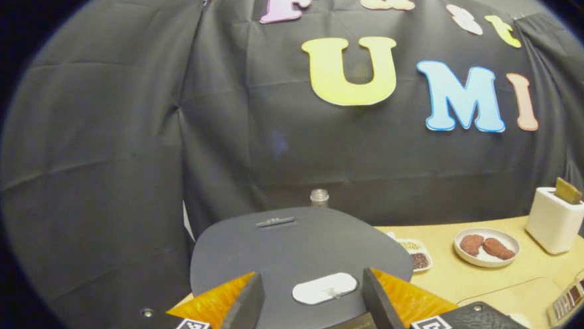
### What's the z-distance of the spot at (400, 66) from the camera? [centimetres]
63.8 centimetres

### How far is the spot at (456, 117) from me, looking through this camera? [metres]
0.592 metres

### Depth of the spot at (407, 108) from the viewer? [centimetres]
64.7 centimetres

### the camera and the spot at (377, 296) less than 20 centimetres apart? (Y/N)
Y

